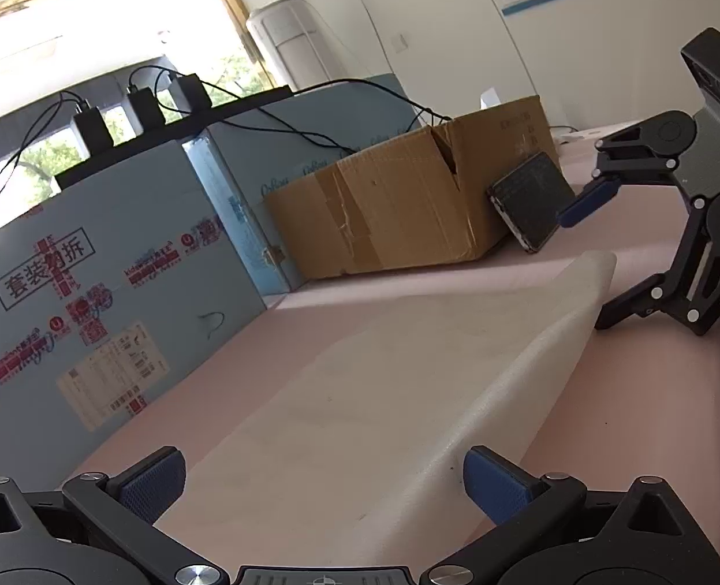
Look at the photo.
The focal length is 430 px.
### Which of the spot at (596, 87) and the spot at (304, 26) is the camera farther from?
spot at (304, 26)

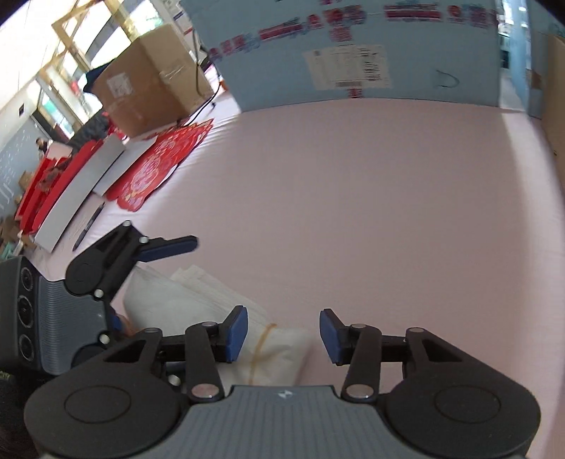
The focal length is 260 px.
### Which of the spot at (78, 115) and the spot at (340, 299) is the camera farther from?
spot at (78, 115)

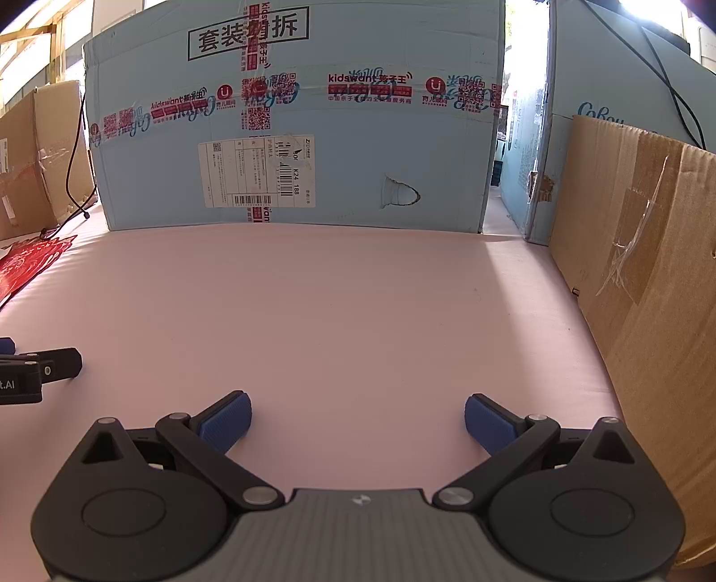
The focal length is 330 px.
### Which of the spot at (221, 293) and the spot at (637, 267) is the camera farther from?
spot at (221, 293)

